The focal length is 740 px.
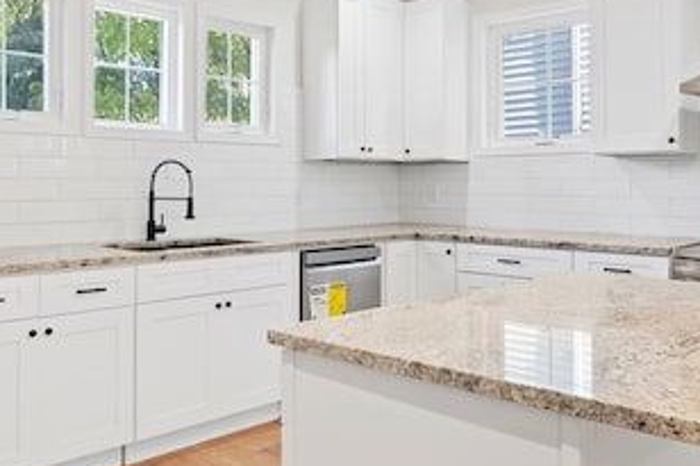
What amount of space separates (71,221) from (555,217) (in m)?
2.85

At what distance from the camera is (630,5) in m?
3.97

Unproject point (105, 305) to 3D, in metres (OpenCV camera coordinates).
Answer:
(-1.01, 0.30, 2.96)

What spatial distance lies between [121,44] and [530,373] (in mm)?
3162

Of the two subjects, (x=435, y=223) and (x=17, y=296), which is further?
(x=435, y=223)

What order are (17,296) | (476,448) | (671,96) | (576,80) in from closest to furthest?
(476,448)
(17,296)
(671,96)
(576,80)

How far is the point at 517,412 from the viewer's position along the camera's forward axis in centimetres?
122

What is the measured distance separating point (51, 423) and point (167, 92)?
74.7 inches

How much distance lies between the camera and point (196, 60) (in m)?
3.99

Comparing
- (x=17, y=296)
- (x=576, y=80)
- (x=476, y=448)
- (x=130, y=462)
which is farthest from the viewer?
(x=576, y=80)

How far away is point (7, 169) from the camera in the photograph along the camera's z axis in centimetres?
323

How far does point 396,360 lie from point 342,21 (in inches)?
136

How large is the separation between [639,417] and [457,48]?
13.4 feet

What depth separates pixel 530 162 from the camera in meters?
4.77

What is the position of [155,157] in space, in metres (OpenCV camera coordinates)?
(-1.03, -0.40, 3.82)

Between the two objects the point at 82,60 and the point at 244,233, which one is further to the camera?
the point at 244,233

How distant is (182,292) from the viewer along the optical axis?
3.26m

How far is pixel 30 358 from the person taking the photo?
2.73 m

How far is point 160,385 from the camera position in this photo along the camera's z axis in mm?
3200

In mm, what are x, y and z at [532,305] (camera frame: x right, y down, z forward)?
(450, 180, 1898)

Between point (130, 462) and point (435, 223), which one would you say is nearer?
point (130, 462)

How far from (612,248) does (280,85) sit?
2109 mm

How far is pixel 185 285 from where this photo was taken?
3.27 meters
